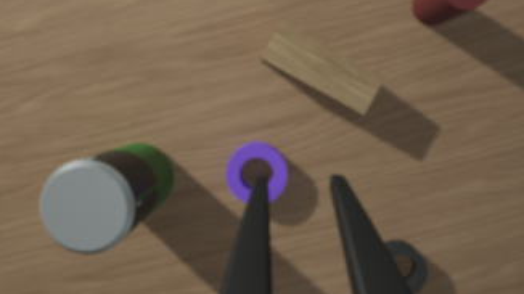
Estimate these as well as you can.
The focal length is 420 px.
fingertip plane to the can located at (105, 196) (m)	0.12
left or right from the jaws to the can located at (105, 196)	left
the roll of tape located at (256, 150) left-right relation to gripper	left
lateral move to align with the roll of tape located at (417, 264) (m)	0.13 to the right
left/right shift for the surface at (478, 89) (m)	0.20 to the right
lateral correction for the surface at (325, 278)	right
